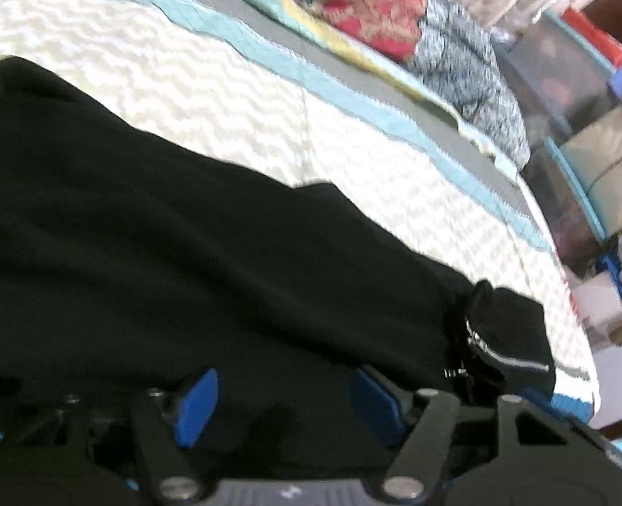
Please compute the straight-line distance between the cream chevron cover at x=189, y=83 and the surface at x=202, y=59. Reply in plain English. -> The actual distance between the cream chevron cover at x=189, y=83 and the surface at x=202, y=59 is close to 59 mm.
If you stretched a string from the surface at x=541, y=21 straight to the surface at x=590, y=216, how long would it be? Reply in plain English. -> The surface at x=590, y=216 lies at a distance from the surface at x=541, y=21 of about 882 mm.
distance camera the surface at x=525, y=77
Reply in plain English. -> The camera sees the surface at x=525, y=77 at a depth of 1143 mm.
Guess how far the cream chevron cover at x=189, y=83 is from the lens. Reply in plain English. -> The cream chevron cover at x=189, y=83 sits 319 mm from the camera.
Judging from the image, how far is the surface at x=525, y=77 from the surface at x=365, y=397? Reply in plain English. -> Going straight from the surface at x=525, y=77 to the surface at x=365, y=397 covers 1466 mm.
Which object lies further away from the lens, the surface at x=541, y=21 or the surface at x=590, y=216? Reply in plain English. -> Between the surface at x=590, y=216 and the surface at x=541, y=21, the one that lies farther from the camera is the surface at x=541, y=21.
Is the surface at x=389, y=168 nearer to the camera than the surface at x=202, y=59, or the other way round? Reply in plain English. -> Measured from the camera, the closer of the surface at x=202, y=59 and the surface at x=389, y=168 is the surface at x=202, y=59.
